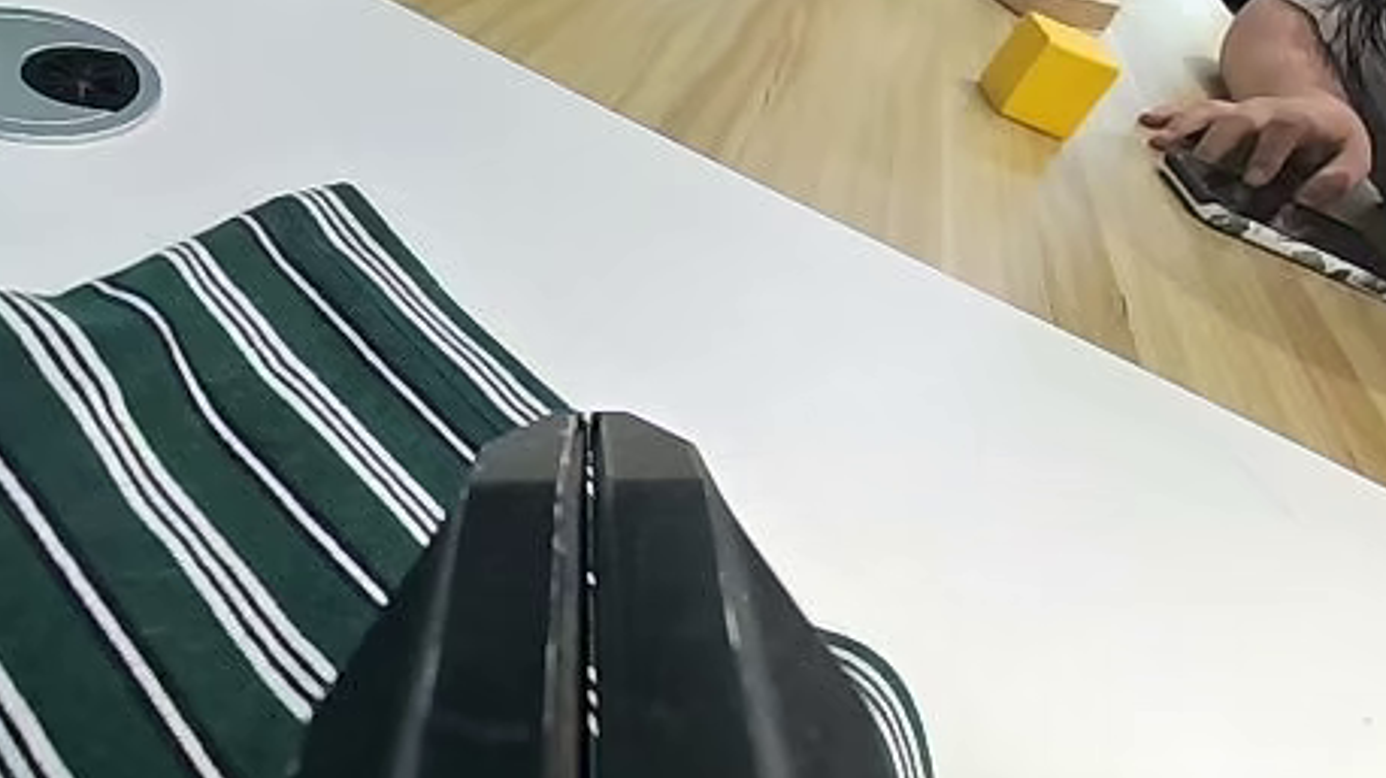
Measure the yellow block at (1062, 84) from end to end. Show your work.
True size ≈ 5.9 cm
Edge pixels: (1006, 46), (1093, 106)
Size in pixels = √((1093 − 1006)² + (106 − 46)²) = 106 px
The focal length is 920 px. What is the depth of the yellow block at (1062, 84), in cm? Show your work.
Distance from the camera = focal length × true size / size in pixels = 920 × 5.9 / 106 = 51.2 cm
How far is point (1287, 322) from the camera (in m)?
0.452
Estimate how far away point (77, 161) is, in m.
0.218
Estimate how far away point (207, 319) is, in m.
0.189
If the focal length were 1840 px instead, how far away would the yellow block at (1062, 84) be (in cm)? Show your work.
Distance from the camera = focal length × true size / size in pixels = 1840 × 5.9 / 106 = 102.4 cm
